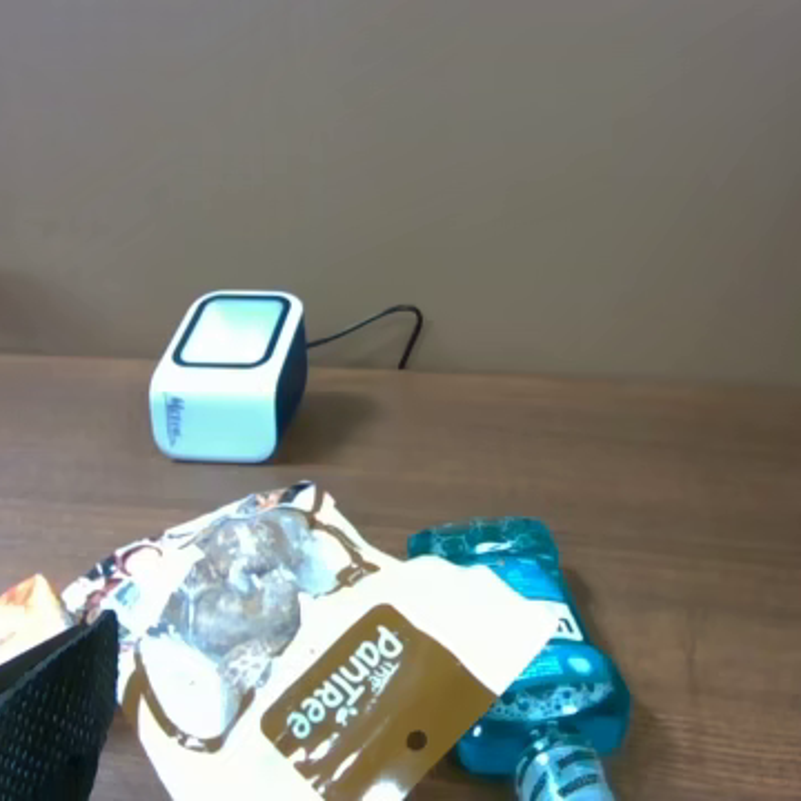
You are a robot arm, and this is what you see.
[INFO] the white barcode scanner width across (m): 0.105
[INFO] Euclidean the blue bottle seen at (555, 722)–the white barcode scanner seen at (230, 377) (m): 0.317
